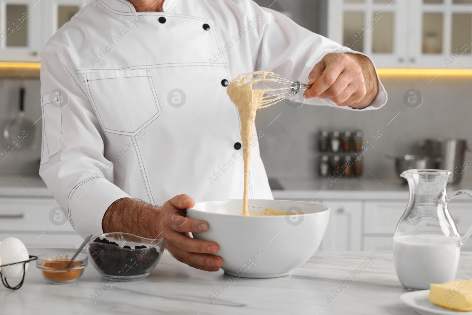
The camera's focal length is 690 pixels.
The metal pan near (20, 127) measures 0.13 m across.
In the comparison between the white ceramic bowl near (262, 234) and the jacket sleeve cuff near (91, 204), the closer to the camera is the white ceramic bowl.
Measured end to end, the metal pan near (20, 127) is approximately 0.26 m.
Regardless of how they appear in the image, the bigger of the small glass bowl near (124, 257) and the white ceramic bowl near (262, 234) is the white ceramic bowl.
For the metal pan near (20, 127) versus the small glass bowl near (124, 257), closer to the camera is the small glass bowl.
